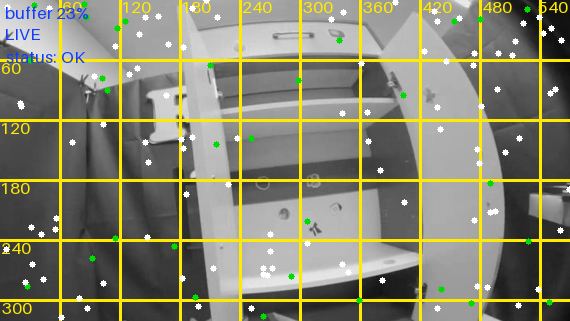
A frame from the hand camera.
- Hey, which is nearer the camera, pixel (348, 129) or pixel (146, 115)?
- Pixel (348, 129).
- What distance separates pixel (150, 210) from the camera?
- Around 91.9 cm.
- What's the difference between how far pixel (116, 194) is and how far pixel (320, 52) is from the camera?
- Around 25.0 cm.
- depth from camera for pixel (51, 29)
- Around 93.6 cm.
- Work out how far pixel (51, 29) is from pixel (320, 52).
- Around 169.8 cm.
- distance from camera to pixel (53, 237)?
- Around 59.5 cm.
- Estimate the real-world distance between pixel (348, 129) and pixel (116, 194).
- Around 97.2 cm.
